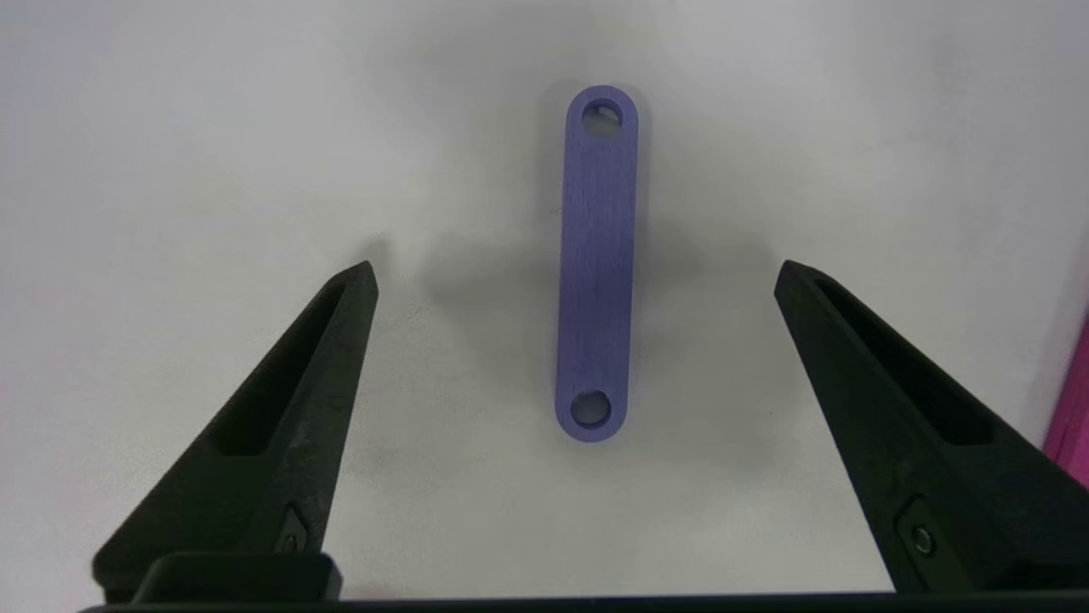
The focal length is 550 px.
Operator: Length of the short purple bar in centimetres?
Robot: 8.8 cm
Operator: the depth at the short purple bar in centimetres?
Robot: 13.6 cm
Operator: open gripper how much for the short purple bar in centimetres?
Robot: 1.8 cm
